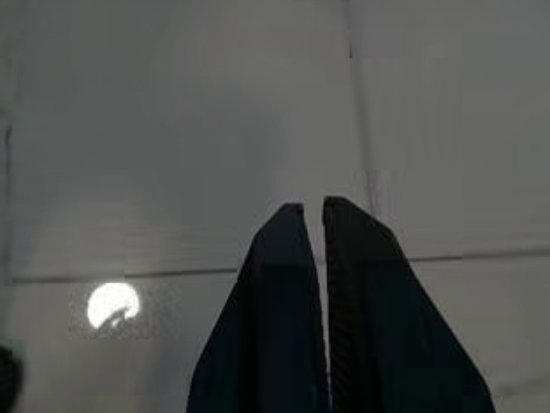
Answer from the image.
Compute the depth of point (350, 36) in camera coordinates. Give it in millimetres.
Close to 787 millimetres.
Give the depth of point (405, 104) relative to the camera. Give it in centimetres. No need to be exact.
76 centimetres, roughly.
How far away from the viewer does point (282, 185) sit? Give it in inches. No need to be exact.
It's 28 inches away.
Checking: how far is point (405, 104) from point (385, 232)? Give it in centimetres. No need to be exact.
That's roughly 68 centimetres.
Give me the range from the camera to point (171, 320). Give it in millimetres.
Roughly 669 millimetres.
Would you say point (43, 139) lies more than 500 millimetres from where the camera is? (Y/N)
Y
